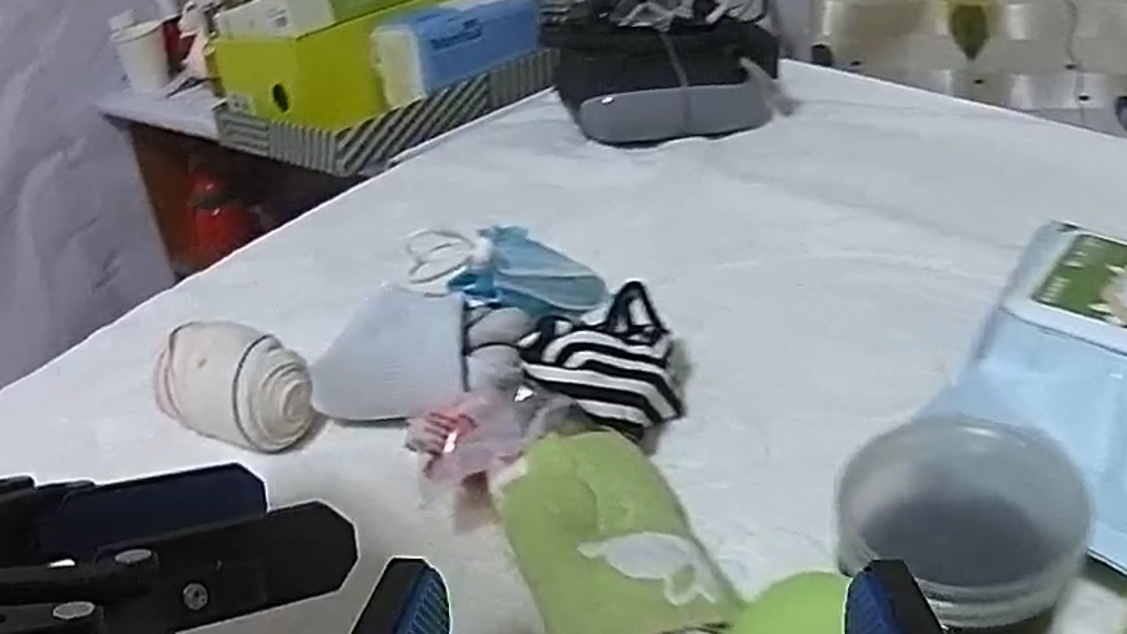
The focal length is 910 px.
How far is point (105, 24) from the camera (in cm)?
103.5
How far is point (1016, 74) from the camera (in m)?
0.719
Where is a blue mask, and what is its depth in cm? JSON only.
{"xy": [528, 271], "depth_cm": 38.2}
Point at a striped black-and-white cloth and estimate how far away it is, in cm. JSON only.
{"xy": [609, 367], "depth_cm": 32.2}
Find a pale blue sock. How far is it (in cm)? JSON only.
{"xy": [387, 367], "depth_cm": 34.5}
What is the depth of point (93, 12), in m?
1.017
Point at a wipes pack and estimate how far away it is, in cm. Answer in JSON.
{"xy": [1104, 352], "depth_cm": 25.6}
